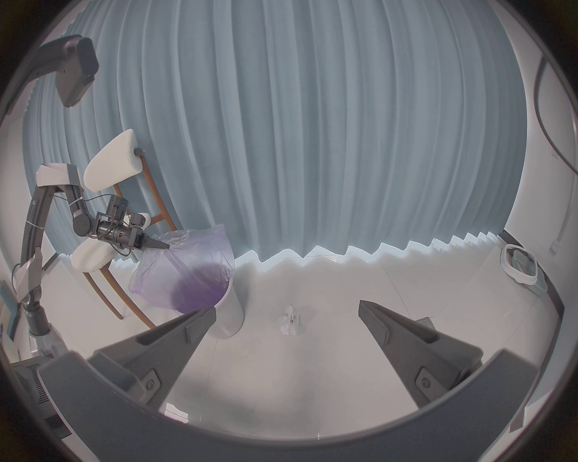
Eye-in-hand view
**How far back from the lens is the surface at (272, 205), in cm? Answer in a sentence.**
Looking through the camera, the surface at (272, 205) is about 70.8 cm away.

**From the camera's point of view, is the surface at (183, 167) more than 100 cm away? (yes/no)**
no

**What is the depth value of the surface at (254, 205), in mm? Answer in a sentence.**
The range from the camera to the surface at (254, 205) is 686 mm.

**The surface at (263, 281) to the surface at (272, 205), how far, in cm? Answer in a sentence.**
A straight line from the surface at (263, 281) to the surface at (272, 205) would be 37.3 cm long.

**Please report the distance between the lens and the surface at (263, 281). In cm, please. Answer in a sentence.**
The surface at (263, 281) is at a depth of 75.1 cm.

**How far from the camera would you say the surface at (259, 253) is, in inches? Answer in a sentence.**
From the lens, the surface at (259, 253) is about 32.1 in away.

